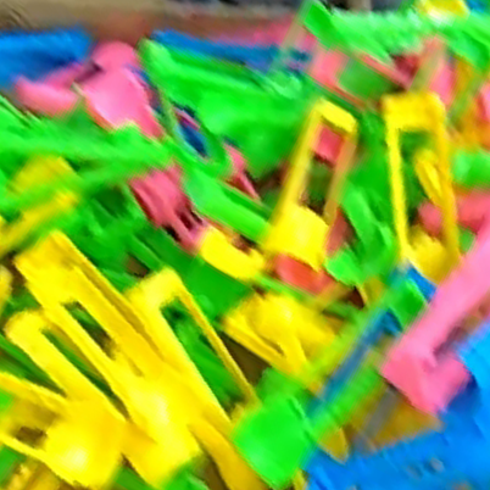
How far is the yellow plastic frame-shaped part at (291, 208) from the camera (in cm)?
69.4
